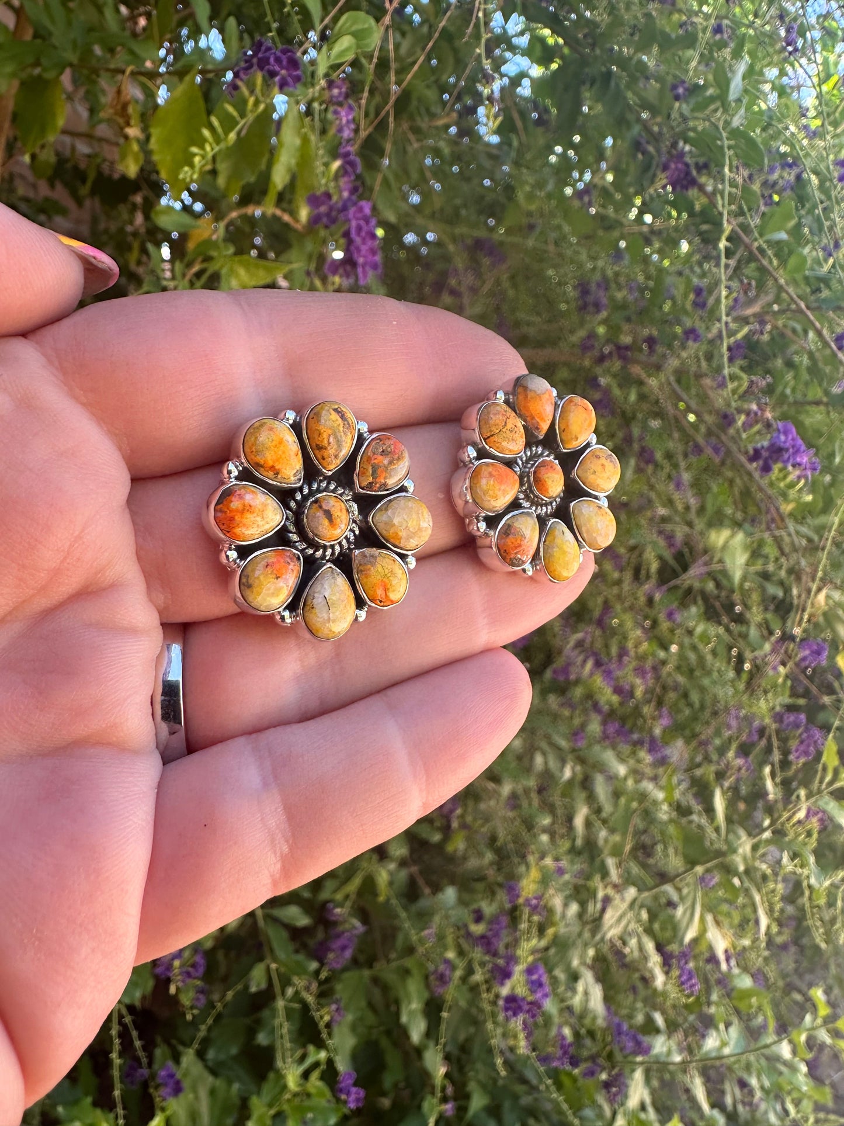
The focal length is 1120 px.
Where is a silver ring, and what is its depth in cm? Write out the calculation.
Position in the image: (170, 696)
Edge pixels: (169, 761), (170, 625)
Apparent size = sqrt((170 - 169)^2 + (761 - 625)^2) = 136 px
Real size: about 1.8 cm
Distance = focal length * real size / apparent size = 1120 * 1.8 / 136 = 14.8 cm
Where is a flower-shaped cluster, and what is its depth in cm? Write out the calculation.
Position in the image: (316, 518)
Edge pixels: (294, 412), (341, 635)
Apparent size = sqrt((341 - 294)^2 + (635 - 412)^2) = 228 px
Real size: about 3.1 cm
Distance = focal length * real size / apparent size = 1120 * 3.1 / 228 = 15.2 cm
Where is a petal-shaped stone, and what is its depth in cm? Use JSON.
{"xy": [329, 605], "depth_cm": 15.1}
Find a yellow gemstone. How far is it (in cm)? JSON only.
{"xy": [246, 512], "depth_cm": 14.6}
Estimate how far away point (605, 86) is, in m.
0.177
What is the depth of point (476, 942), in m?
0.190
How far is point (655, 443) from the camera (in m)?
0.205
